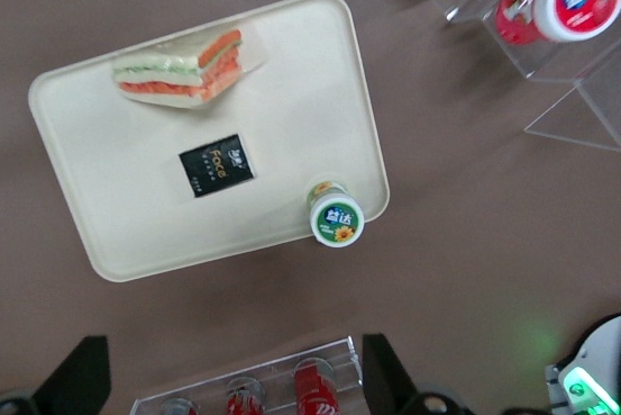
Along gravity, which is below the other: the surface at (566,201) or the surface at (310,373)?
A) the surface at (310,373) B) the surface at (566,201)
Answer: B
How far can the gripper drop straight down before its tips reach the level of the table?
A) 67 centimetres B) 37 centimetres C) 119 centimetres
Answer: B
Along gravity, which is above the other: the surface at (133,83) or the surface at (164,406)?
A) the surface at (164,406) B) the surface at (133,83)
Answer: B
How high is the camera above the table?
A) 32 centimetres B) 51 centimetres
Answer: B
